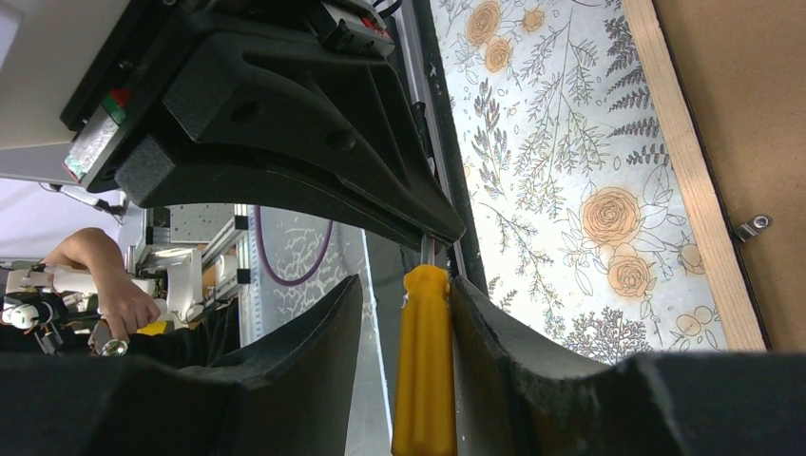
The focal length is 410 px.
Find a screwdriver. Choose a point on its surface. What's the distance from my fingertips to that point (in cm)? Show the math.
Where the fingertips would meet: pixel (404, 283), depth ≈ 14.9 cm
Screwdriver: pixel (424, 436), depth ≈ 10.1 cm
Ahead = object depth - fingertip depth = 10.1 - 14.9 = -4.8 cm
Right of the fingertips ≈ 0.5 cm
Down from the fingertips ≈ 3.2 cm
Straight-line distance = √(ahead² + right² + down²) = √((-4.8)² + 0.5² + 3.2²) = 5.8 cm
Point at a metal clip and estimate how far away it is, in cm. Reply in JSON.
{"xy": [751, 228], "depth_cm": 20.9}
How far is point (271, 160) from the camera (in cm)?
12.0
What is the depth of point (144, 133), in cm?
9.6
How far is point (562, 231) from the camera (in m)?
0.30
